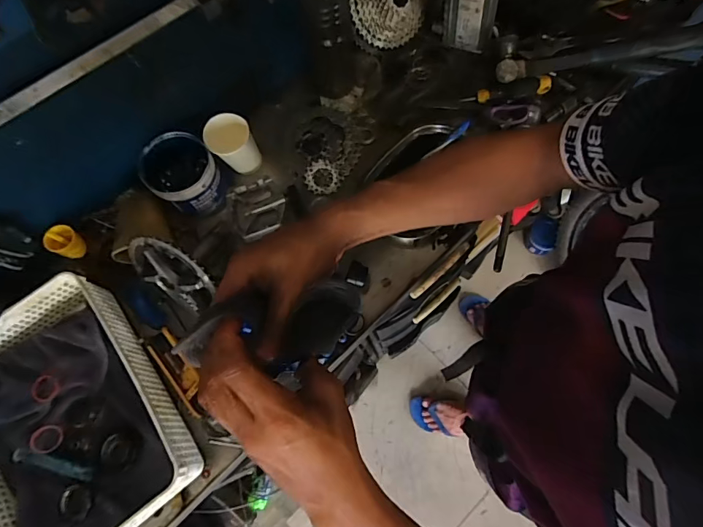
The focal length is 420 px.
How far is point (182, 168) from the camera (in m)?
0.618
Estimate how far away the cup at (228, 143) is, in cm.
68.5
